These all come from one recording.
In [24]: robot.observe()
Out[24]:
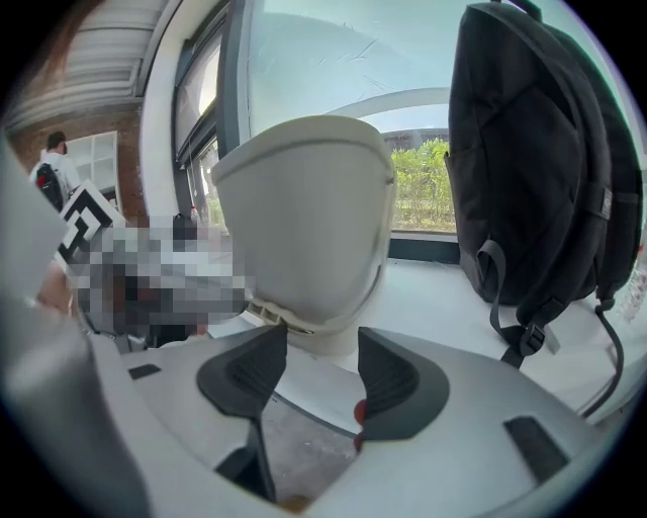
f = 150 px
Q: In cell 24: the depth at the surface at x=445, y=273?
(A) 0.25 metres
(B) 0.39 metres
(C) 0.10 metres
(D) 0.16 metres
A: (A) 0.25 metres
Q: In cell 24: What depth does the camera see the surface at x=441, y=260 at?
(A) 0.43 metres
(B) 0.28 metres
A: (B) 0.28 metres
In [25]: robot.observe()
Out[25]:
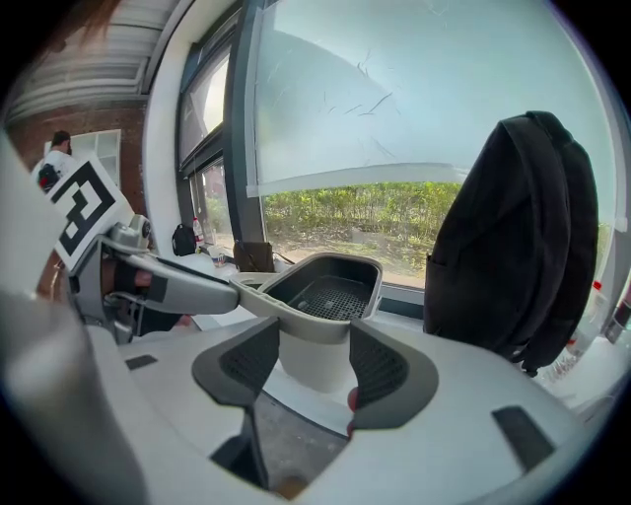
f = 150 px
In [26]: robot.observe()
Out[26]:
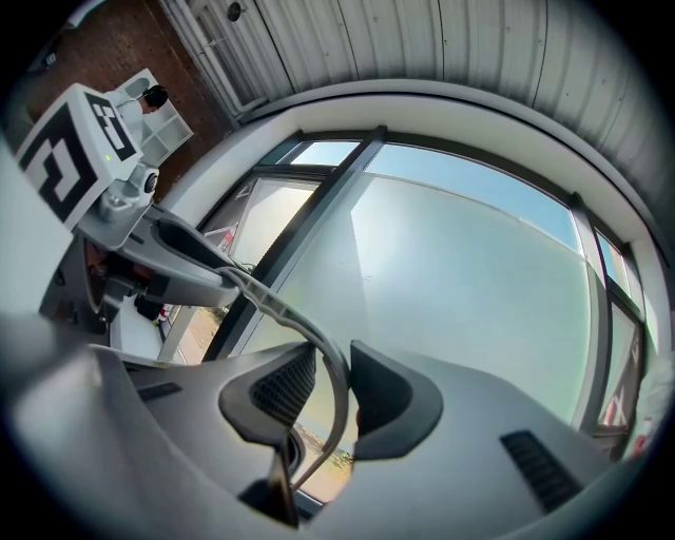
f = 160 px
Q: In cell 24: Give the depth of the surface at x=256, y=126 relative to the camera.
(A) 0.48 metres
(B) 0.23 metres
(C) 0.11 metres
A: (A) 0.48 metres
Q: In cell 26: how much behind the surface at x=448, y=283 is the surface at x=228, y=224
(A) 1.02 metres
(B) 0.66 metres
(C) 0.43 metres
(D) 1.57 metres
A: (B) 0.66 metres
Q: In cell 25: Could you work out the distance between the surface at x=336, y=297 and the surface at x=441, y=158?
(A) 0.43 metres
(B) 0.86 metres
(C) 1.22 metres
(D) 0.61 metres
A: (A) 0.43 metres
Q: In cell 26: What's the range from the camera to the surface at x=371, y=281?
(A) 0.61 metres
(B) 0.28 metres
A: (A) 0.61 metres
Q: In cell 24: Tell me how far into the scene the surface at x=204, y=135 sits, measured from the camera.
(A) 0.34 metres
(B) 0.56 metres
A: (B) 0.56 metres
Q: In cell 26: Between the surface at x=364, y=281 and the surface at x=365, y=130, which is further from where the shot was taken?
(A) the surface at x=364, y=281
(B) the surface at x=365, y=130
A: (B) the surface at x=365, y=130
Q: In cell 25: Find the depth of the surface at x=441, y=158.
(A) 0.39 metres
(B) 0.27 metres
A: (B) 0.27 metres
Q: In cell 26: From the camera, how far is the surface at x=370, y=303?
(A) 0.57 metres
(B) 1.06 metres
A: (A) 0.57 metres
